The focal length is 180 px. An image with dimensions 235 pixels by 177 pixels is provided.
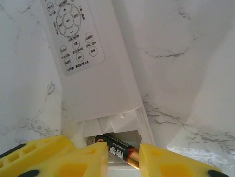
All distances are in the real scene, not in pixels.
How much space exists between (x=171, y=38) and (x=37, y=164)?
5.12 inches

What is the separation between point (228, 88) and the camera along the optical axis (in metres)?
0.095

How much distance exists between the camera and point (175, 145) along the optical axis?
0.116 m

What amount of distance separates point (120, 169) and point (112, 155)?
0.012m

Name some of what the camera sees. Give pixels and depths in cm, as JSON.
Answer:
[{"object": "battery", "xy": [122, 149], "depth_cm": 11.5}]

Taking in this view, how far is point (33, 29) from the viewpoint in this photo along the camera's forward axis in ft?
0.516

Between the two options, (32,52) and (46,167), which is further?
(32,52)

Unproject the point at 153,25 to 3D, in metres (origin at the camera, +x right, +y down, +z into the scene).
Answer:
(0.022, -0.038, 0.107)

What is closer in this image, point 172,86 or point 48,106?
point 172,86

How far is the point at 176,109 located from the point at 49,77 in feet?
0.354

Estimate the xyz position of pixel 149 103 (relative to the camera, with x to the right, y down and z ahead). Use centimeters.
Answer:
(2.1, 1.0, 11.9)

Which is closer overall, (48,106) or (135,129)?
(135,129)

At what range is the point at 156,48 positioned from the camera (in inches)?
4.30

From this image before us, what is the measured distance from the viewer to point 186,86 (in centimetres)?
10.6

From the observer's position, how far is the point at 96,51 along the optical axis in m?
0.110

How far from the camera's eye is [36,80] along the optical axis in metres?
0.169

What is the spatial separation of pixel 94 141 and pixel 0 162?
0.072m

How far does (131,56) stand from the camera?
0.119 metres
